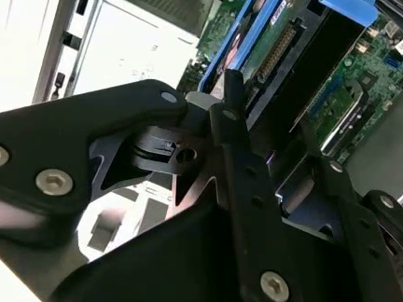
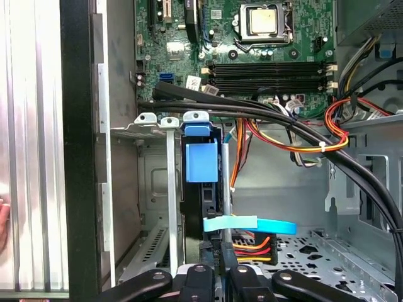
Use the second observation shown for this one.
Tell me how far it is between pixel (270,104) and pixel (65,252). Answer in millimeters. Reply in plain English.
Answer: The 3D distance between pixel (270,104) and pixel (65,252) comes to 323mm.
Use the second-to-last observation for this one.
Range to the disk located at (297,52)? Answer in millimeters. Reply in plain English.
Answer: The camera is separated from the disk located at (297,52) by 126mm.
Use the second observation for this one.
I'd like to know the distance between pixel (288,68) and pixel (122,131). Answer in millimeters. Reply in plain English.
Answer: The distance from pixel (288,68) to pixel (122,131) is 219mm.
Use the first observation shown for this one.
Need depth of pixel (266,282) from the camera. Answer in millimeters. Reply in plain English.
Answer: From the lens, pixel (266,282) is about 66mm away.
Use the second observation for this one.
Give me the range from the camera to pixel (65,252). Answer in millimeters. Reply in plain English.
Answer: From where the picture was taken, pixel (65,252) is about 328mm away.
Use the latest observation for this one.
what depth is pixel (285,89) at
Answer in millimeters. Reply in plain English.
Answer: The range from the camera to pixel (285,89) is 298mm.
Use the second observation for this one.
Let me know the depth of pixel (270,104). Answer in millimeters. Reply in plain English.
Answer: Pixel (270,104) sits 283mm from the camera.
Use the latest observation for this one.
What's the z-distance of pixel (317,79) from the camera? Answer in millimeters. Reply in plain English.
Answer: Pixel (317,79) appears at a camera distance of 299mm.
